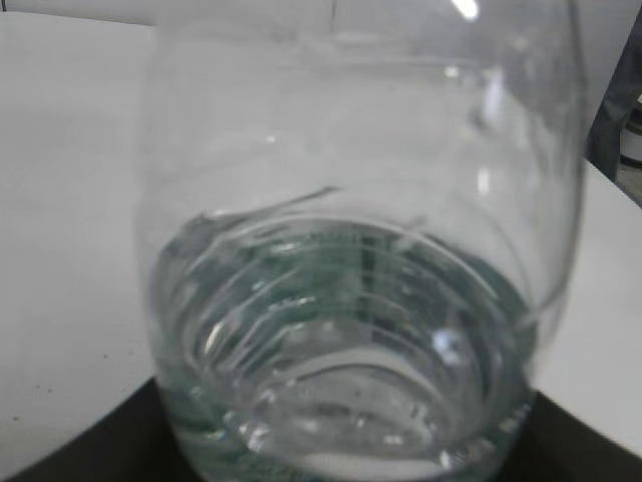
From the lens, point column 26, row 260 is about 21.8 cm away.
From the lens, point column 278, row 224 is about 26.2 cm away.
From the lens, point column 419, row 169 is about 34.3 cm away.
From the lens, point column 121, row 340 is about 18.6 cm away.
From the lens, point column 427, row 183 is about 32.7 cm away.
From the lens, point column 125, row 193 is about 27.3 cm away.
